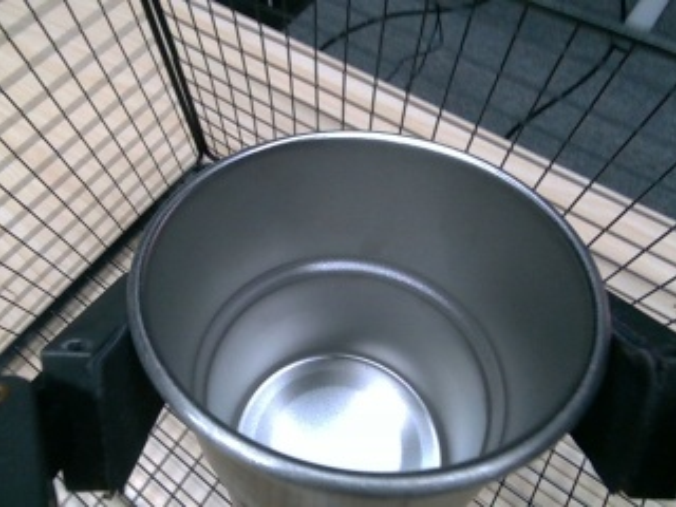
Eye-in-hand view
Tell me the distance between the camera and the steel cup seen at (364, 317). Approx. 12.2 cm.
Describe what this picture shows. An empty, shiny metal cup is seen from above between two black gripper jaws, with a black wire mesh basket around it.
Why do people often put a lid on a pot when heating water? A lid keeps the heat in, so the water boils faster.
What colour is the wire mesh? Black
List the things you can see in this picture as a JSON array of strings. ["metal cup", "black gripper jaws", "wire mesh basket", "light wooden surface", "dark cables", "grey floor"]
